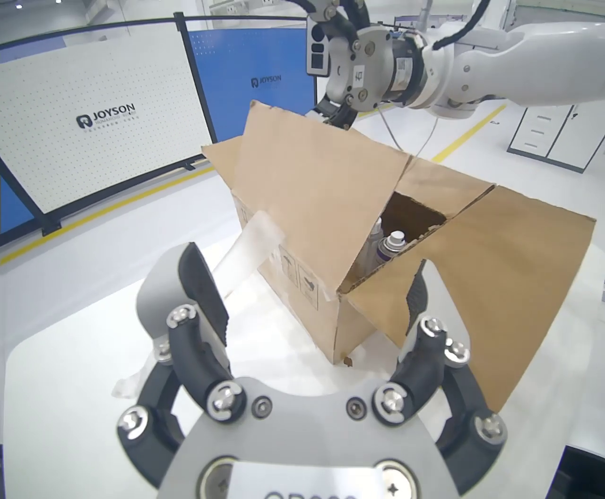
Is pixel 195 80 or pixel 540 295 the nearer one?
pixel 540 295

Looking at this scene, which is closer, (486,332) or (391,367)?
(486,332)

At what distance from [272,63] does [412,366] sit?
9.777ft

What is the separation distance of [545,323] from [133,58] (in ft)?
7.989

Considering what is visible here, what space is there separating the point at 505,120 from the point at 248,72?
3.780 m

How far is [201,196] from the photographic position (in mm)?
1850

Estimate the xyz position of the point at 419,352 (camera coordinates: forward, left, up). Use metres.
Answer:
(0.074, -0.037, -0.034)

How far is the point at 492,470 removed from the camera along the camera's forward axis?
0.211 metres

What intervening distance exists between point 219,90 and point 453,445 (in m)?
2.651

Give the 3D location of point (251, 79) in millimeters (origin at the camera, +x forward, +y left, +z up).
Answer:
(2196, 570, 1712)

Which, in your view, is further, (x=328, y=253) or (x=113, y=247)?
(x=113, y=247)

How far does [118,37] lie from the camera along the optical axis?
1.381 m

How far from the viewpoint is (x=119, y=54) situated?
1.432 metres

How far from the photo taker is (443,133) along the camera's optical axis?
2859 mm

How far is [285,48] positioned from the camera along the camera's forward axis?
2274mm

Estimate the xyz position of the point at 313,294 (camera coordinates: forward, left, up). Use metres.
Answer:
(0.237, -0.005, -0.047)

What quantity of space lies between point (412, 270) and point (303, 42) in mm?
3173

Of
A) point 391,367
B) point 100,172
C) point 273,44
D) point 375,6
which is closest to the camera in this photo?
point 391,367

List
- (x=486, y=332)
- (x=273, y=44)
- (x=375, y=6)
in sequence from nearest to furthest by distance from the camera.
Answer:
(x=486, y=332) → (x=273, y=44) → (x=375, y=6)

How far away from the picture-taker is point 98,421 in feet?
0.844

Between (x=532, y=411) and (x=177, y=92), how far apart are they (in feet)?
8.422

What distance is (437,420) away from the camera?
25.1 cm

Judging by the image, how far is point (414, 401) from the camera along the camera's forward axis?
61mm
